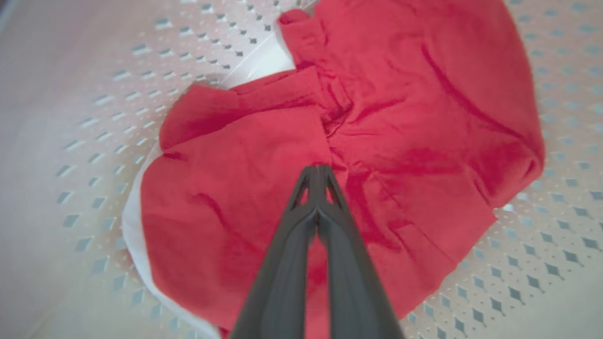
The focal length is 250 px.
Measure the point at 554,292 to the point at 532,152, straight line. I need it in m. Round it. Approximately 0.08 m
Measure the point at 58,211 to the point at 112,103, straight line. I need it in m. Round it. Approximately 0.05 m
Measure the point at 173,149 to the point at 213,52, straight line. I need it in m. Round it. Approximately 0.06 m
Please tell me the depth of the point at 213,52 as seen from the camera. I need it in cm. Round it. Approximately 13 cm
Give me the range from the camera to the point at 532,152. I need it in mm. Approximately 145 mm
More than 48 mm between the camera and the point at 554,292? Yes
